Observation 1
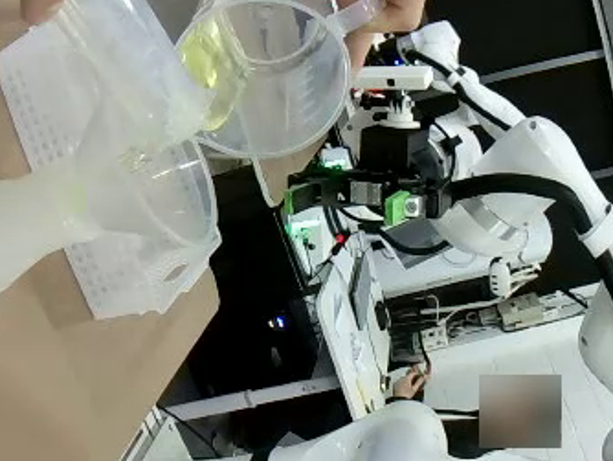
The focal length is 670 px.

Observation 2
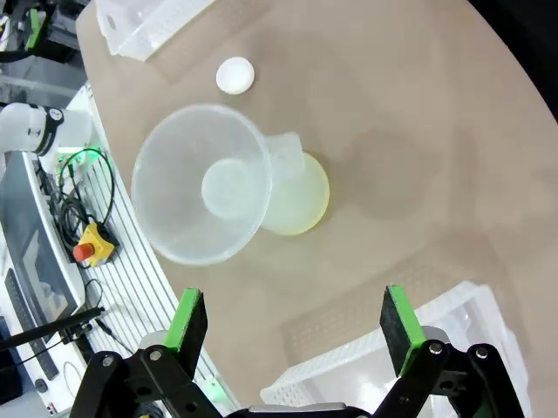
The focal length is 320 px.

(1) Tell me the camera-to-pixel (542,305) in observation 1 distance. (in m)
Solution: about 4.62 m
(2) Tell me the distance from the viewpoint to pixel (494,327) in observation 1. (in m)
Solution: about 4.69 m
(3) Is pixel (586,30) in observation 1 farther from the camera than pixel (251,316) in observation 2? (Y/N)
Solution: Y
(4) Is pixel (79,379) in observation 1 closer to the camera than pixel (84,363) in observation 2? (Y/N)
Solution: Y
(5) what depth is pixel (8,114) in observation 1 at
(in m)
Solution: about 0.56 m
